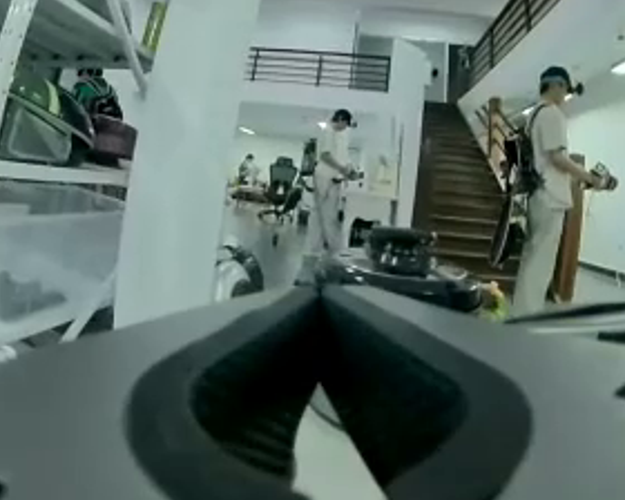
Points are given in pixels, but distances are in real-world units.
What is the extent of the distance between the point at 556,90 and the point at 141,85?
228.3 cm

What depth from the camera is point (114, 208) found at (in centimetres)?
104.4

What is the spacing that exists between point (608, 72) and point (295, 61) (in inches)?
228.27

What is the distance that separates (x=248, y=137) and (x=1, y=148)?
7.043 metres

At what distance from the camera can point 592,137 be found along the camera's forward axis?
356.5cm

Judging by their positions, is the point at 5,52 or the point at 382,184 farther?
the point at 382,184

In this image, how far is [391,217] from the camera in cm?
297.3

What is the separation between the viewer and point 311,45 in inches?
248.35

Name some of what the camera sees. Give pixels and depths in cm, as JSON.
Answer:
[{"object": "pressure cooker", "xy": [391, 266], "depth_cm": 49.0}]

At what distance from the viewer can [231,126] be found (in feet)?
3.427

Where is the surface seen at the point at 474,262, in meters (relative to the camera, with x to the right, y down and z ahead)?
(1.511, 0.180, 3.106)

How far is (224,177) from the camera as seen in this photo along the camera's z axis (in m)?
1.098

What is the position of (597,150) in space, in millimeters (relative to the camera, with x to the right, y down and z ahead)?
(3740, -988, 3507)

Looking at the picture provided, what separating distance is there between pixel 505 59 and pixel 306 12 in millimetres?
4730

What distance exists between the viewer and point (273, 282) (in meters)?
2.751

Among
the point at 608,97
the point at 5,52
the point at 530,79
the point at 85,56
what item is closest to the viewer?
the point at 5,52

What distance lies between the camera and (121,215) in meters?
1.054

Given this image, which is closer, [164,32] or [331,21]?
[164,32]
